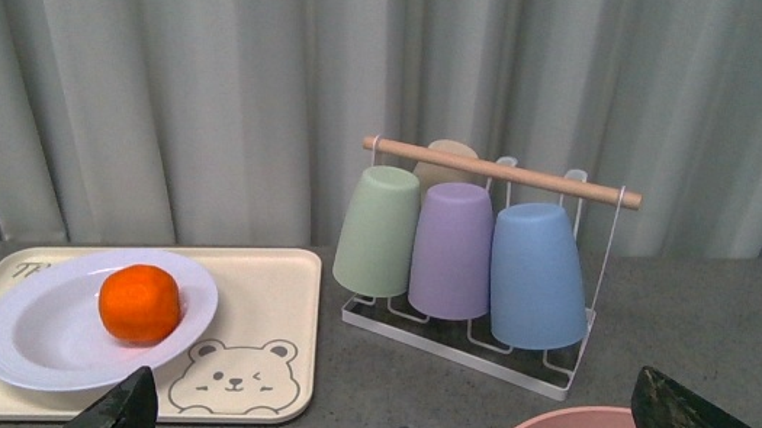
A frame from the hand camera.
<question>How far forward of the tool tip is the rack at (504, 169), along the tool axis in cm? Number only.</question>
<answer>40.3</answer>
<question>how far sideways is the rack at (504, 169) from the tool tip
Measure in cm. Number only. Count right as positive.</question>
<answer>+13.9</answer>
